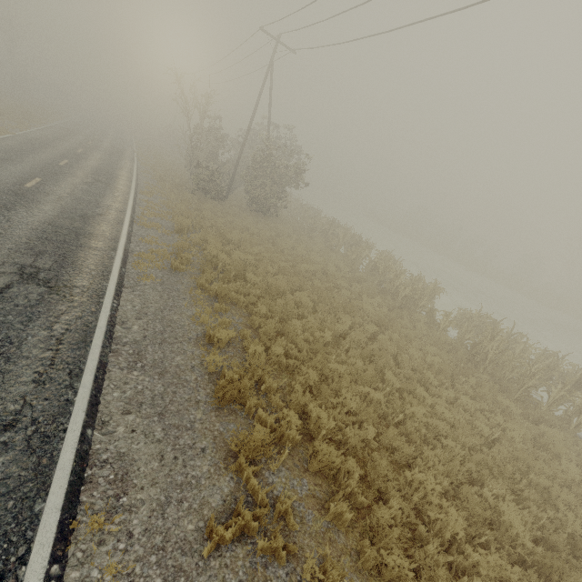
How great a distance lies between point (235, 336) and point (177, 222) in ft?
31.3

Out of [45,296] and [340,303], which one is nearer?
[45,296]

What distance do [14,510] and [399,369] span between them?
28.9 feet

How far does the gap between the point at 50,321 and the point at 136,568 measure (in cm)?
481

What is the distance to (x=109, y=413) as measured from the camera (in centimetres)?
484

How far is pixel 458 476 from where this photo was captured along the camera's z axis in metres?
6.00

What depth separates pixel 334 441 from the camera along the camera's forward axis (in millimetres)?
6211

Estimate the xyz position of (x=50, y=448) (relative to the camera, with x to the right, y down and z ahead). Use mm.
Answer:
(-3285, 2155, 3975)

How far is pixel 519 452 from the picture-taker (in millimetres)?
7098

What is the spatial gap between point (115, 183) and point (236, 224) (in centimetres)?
733

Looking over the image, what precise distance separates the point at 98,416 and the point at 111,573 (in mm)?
2195

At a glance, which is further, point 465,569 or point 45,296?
point 45,296

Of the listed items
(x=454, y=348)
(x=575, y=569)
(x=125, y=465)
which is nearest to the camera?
(x=125, y=465)

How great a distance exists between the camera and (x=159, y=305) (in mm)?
8117

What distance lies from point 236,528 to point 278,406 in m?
2.56

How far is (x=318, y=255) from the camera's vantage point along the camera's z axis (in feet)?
61.9

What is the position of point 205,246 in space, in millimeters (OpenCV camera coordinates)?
(-3779, -1940, 12797)

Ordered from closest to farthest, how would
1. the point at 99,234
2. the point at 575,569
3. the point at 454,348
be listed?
the point at 575,569, the point at 99,234, the point at 454,348

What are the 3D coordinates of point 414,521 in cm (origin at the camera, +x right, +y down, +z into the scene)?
(205, 383, 484)

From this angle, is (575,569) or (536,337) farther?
(536,337)

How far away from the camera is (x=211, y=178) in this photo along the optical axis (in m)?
20.9

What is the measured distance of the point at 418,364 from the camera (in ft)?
33.0
